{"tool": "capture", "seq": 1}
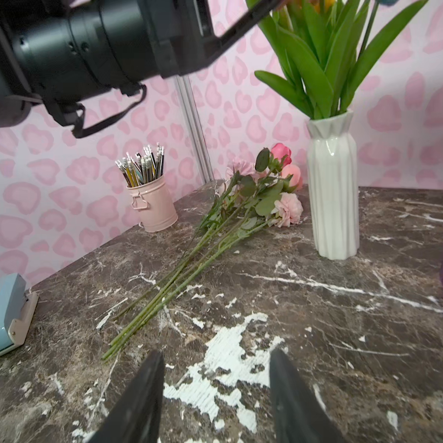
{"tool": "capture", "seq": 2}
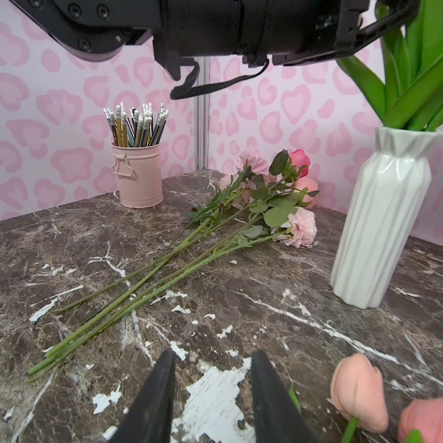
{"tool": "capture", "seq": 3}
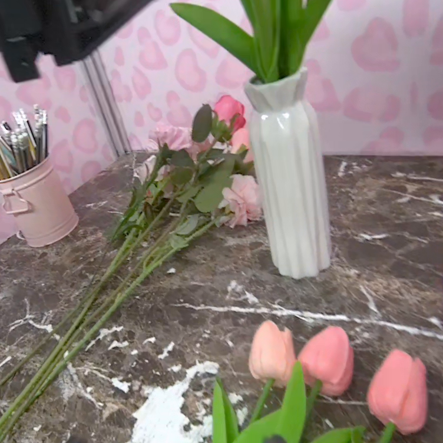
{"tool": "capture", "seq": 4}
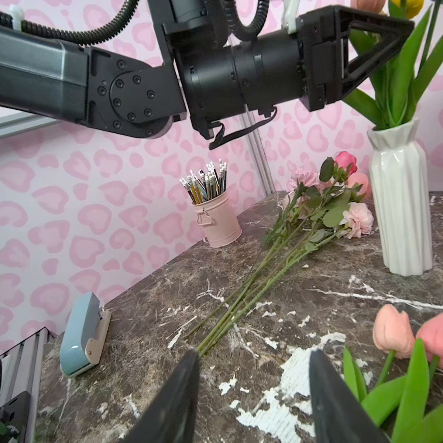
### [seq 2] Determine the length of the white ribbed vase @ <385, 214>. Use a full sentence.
The longest measurement of the white ribbed vase @ <385, 214> is around 7.0 in.

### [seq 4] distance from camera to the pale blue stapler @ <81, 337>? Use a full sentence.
The pale blue stapler @ <81, 337> has a depth from the camera of 15.3 in.

